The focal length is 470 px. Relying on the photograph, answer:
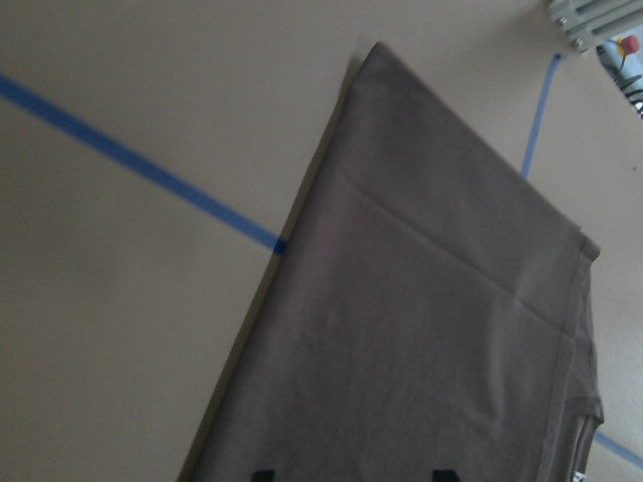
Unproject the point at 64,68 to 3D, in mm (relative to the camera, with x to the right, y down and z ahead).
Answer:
(-129, -88, 234)

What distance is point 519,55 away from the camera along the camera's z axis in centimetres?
45.3

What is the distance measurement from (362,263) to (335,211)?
0.041m

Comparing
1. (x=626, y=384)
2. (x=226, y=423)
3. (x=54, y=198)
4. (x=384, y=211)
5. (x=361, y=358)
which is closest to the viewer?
(x=54, y=198)

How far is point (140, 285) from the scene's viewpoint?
242mm

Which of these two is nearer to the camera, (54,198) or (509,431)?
(54,198)

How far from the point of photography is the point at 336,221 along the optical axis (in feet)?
1.022

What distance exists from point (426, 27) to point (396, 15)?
3.3cm

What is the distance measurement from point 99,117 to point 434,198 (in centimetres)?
24.1

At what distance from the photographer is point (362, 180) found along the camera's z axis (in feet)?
1.075

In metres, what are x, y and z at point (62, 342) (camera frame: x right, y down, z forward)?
(-0.123, 0.047, 0.221)

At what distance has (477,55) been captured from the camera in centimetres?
41.8

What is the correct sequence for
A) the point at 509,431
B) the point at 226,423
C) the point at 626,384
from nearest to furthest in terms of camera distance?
the point at 226,423 → the point at 509,431 → the point at 626,384

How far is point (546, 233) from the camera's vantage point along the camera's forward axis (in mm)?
445

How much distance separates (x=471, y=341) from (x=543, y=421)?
11.8cm

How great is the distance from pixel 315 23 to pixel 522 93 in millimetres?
235

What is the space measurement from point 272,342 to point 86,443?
106mm

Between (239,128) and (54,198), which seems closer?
(54,198)

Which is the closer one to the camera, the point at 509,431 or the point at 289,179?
the point at 289,179

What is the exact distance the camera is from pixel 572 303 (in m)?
0.457

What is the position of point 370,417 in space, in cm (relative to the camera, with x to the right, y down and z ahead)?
(3.2, 11.6, 31.1)

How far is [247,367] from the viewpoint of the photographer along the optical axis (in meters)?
0.268

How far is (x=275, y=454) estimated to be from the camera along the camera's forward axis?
0.273 meters
